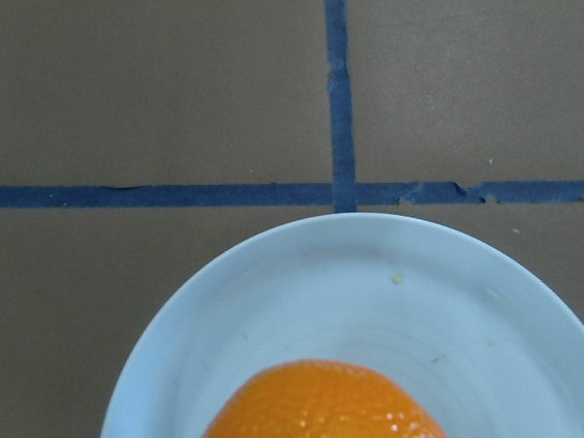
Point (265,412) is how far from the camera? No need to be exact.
16 centimeters.
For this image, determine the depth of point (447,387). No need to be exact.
19 centimeters.
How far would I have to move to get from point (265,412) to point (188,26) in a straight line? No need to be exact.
17 centimeters.
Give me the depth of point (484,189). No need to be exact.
21 centimeters.
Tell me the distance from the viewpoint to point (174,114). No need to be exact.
22 centimeters.
